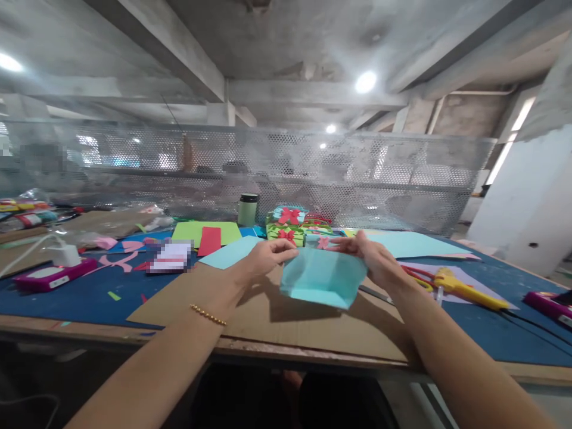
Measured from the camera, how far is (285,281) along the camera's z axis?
0.329 meters

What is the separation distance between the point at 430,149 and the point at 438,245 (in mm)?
452

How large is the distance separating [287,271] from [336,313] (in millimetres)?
121

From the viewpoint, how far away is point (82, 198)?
1.135 meters

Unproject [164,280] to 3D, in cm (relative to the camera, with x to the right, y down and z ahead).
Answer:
(-26.2, 18.9, 39.3)

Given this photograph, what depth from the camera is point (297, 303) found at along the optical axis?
34.0 centimetres

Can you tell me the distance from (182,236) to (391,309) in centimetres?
59.9

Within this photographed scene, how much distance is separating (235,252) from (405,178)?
0.720 metres

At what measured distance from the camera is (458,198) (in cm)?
75.9

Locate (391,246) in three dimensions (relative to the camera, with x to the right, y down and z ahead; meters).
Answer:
(0.362, 0.147, 0.645)

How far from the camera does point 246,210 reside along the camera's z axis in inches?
28.52

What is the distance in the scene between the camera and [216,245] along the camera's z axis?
1.842ft

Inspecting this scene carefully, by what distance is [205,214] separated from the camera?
87.2cm

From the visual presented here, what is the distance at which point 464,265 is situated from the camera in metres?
0.549

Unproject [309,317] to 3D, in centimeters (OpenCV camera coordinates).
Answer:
(3.8, 22.4, 30.5)

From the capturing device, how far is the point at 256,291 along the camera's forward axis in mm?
361
